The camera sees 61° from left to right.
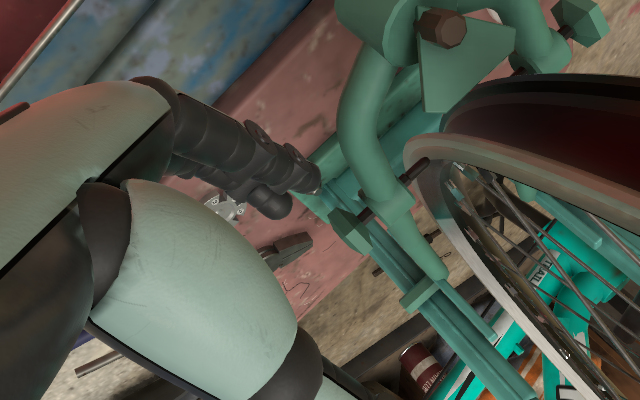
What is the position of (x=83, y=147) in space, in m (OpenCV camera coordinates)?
(-0.035, -0.008, 0.080)

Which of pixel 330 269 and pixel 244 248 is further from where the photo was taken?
pixel 330 269

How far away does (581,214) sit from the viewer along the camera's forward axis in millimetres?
327

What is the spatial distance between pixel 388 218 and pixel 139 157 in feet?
0.360

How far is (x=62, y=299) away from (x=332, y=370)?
5.2 centimetres

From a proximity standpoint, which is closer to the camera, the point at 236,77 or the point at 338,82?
the point at 236,77

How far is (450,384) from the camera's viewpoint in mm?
612

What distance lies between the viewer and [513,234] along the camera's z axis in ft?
3.696

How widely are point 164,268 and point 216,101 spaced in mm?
275

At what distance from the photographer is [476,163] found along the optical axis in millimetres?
158

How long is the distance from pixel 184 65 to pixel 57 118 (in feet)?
0.789

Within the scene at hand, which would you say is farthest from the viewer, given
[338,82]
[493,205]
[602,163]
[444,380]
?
[493,205]

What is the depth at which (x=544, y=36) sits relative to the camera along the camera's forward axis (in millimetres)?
175

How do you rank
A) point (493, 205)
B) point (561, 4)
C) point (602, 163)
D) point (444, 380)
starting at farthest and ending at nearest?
point (493, 205), point (444, 380), point (561, 4), point (602, 163)

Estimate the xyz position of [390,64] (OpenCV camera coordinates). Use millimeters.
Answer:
(20, -38, 151)

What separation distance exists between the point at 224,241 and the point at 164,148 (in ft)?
0.091

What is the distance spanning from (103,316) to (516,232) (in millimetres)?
1143

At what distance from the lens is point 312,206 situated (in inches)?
16.46

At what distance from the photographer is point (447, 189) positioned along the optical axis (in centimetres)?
32.4

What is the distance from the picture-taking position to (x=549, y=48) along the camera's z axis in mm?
180

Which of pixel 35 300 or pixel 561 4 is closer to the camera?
pixel 35 300

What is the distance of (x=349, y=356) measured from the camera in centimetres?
104.0

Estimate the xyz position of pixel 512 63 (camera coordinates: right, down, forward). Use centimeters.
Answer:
(6.8, -4.8, 19.3)
